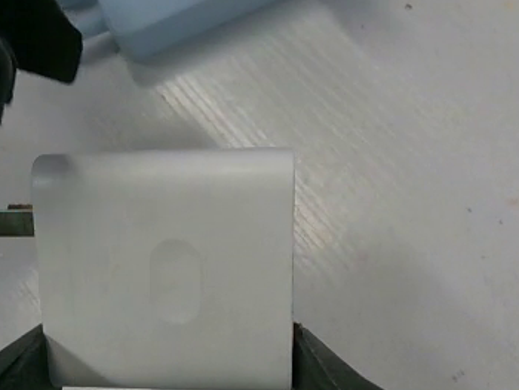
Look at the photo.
To grasp the white adapter near (x=166, y=246), the gripper must open about five centimetres.
In camera coordinates, the white adapter near (x=166, y=246) has a depth of twelve centimetres.
